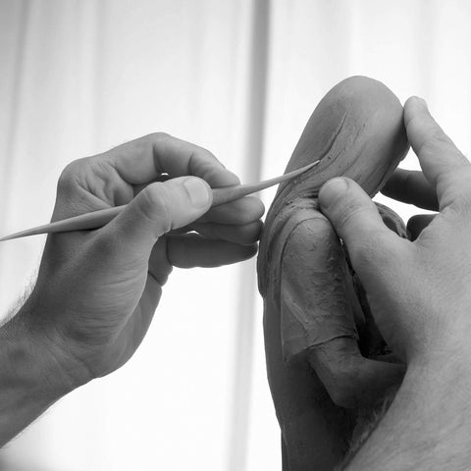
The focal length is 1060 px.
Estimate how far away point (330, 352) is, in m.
0.694
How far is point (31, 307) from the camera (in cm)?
77.9
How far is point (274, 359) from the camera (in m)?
0.767
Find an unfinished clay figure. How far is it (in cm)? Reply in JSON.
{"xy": [326, 283], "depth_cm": 71.1}
